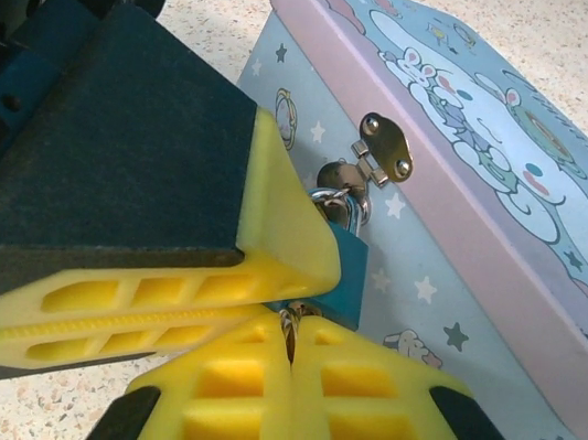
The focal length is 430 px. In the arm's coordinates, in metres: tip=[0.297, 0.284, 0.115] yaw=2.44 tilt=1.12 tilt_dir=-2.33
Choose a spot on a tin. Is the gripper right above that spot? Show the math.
Tin: at (484, 240)
Where the gripper would land: (261, 418)
Gap right in the picture ≈ 0.045 m
Gap up in the picture ≈ 0.021 m
Picture right, in the arm's axes = (cos(yaw), sin(yaw)) = (cos(2.44), sin(2.44)) = (-0.764, 0.645)
Picture up, in the arm's axes = (-sin(yaw), cos(yaw)) = (-0.645, -0.764)
Move = gap right × picture right + gap up × picture up = 0.045 × (-0.764, 0.645) + 0.021 × (-0.645, -0.764) = (-0.048, 0.013) m
Target = tip + move = (0.297, 0.284) + (-0.048, 0.013) = (0.249, 0.297) m
Length of the move = √((-0.048)² + 0.013²) = 0.050 m
Lined up (within 0.02 m)? 0.050 ≥ 0.02, so no
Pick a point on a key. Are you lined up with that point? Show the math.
Key: at (287, 320)
Where the gripper would land: (261, 418)
Gap right in the picture ≈ -0.003 m
Gap up in the picture ≈ 0.002 m
Picture right, in the arm's axes = (cos(yaw), sin(yaw)) = (cos(2.44), sin(2.44)) = (-0.764, 0.645)
Picture up, in the arm's axes = (-sin(yaw), cos(yaw)) = (-0.645, -0.764)
Move = gap right × picture right + gap up × picture up = -0.003 × (-0.764, 0.645) + 0.002 × (-0.645, -0.764) = (0.001, -0.003) m
Target = tip + move = (0.297, 0.284) + (0.001, -0.003) = (0.298, 0.281) m
Length of the move = √(0.001² + (-0.003)²) = 0.003 m
Lined up (within 0.02 m)? 0.003 < 0.02, so yes
